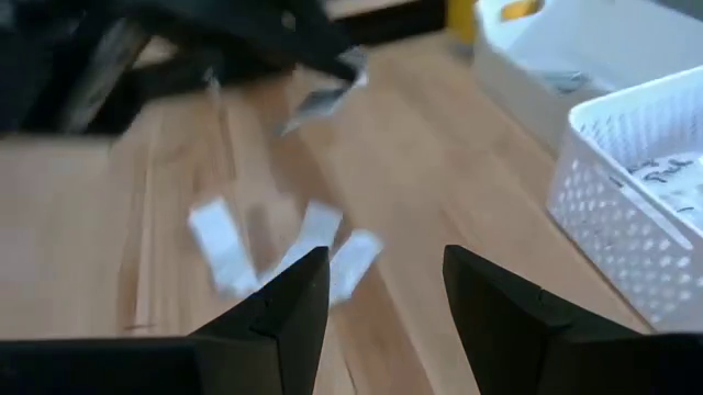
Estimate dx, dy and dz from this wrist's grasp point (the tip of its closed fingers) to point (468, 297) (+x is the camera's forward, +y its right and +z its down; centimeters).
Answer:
(-2.2, 1.6, 0.6)

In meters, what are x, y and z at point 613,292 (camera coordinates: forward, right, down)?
(0.237, 0.170, 0.063)

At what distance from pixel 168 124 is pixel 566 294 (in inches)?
16.64

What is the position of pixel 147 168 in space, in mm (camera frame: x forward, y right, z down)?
(359, -214, -30)

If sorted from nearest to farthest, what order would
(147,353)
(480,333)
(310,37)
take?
(147,353)
(480,333)
(310,37)

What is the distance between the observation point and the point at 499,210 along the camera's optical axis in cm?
29.0

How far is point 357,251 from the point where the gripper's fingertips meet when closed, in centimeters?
16.3

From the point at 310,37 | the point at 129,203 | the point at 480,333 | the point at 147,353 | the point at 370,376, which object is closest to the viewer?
the point at 147,353

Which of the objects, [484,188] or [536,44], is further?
[536,44]

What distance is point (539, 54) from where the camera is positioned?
0.420 meters

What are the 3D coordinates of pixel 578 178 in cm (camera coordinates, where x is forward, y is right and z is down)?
(22.9, 14.1, -1.3)

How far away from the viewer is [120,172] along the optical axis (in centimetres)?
35.7

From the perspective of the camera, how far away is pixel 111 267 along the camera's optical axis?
283 mm

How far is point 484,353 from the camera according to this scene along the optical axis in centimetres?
8.0

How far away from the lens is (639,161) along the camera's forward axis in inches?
10.93

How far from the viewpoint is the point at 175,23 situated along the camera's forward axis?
0.127 m

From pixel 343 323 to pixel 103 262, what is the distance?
0.205 m

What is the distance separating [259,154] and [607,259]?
0.304 metres

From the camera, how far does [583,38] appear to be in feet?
1.289

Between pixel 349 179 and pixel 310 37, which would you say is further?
pixel 349 179

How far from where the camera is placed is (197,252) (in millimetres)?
285

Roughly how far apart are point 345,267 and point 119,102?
17.1 centimetres

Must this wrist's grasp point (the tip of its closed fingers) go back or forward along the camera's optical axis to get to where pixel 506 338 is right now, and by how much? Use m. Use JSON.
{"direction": "back", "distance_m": 0.039}

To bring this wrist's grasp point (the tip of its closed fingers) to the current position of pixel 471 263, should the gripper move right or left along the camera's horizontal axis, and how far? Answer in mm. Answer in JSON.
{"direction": "right", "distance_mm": 18}

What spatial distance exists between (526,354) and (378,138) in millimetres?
309

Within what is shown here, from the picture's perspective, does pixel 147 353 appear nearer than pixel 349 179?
Yes

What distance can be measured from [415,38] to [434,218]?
1.022ft
